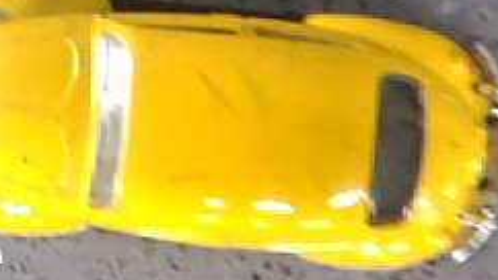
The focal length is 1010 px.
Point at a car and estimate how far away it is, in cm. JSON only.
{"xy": [326, 136], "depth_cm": 17.1}
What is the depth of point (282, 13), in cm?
20.6
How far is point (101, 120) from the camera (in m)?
0.177
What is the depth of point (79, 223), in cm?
18.5
